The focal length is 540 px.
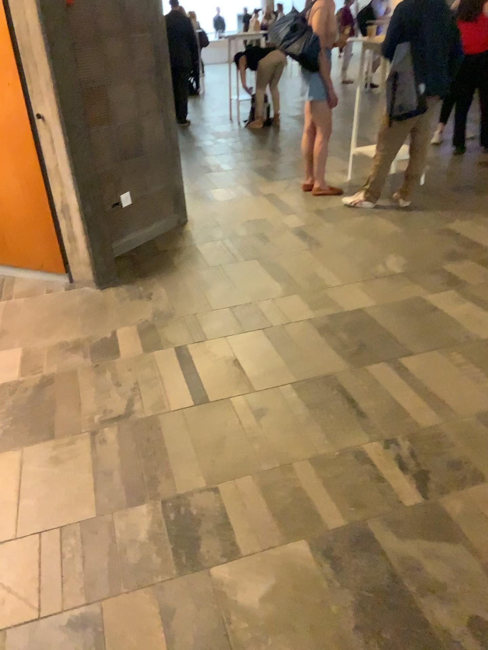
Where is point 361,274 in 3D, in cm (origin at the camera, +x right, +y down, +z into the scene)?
(72, -27, 332)

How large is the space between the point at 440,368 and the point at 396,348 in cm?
24

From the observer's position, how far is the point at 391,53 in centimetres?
382

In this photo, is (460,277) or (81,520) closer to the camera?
(81,520)

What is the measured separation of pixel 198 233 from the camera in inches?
161

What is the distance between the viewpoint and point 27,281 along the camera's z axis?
3512mm

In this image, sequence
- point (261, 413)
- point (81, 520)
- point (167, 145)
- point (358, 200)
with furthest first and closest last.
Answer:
point (358, 200) > point (167, 145) > point (261, 413) > point (81, 520)

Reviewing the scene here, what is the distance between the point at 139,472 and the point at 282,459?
0.51 m

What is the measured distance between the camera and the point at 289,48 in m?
4.29

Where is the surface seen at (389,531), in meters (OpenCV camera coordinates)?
(0.45, 0.65, 1.65)

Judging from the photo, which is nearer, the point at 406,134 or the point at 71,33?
the point at 71,33

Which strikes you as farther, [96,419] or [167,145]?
[167,145]

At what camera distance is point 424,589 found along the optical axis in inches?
58.2

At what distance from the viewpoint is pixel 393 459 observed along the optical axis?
1.91 m

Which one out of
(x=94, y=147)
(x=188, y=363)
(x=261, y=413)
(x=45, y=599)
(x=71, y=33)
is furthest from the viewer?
(x=94, y=147)

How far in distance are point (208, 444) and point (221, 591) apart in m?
0.62

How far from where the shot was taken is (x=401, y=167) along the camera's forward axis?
4250 mm

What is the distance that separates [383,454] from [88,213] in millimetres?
2191

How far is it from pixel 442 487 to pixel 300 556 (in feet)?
1.79

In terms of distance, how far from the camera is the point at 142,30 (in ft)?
11.9

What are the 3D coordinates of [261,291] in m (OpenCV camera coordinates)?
(0.11, -0.15, 3.19)

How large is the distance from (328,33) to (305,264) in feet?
6.65

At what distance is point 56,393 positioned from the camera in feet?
7.89
